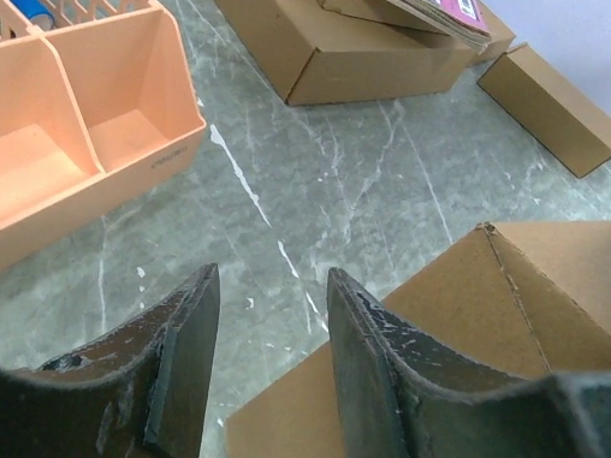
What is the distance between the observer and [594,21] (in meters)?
0.72

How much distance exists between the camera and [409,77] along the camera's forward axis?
1.642 feet

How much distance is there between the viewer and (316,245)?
353mm

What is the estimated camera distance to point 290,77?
1.351 feet

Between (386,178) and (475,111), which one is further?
(475,111)

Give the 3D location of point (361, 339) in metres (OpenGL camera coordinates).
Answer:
(0.012, -0.023, -0.101)

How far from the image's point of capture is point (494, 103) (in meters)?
0.62

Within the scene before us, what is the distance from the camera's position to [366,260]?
36.6 cm

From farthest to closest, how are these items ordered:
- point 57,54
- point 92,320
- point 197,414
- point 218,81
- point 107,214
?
point 218,81 → point 107,214 → point 92,320 → point 57,54 → point 197,414

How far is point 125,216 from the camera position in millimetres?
292

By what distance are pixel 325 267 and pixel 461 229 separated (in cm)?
16.5

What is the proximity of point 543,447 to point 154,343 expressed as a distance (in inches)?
2.51

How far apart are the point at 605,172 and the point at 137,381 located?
0.74 meters

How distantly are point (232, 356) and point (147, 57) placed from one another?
0.20 metres

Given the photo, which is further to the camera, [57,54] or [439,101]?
[439,101]

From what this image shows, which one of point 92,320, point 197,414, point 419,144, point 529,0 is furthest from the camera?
point 529,0

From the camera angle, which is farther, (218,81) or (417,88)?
(417,88)

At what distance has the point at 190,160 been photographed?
0.33 metres

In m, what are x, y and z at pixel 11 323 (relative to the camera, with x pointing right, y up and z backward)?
(-0.150, -0.049, -0.230)

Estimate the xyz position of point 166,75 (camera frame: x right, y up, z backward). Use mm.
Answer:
(-93, 103, -306)

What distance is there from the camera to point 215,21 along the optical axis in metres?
0.45

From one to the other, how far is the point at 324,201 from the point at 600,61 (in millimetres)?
597

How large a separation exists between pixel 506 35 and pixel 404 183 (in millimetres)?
399
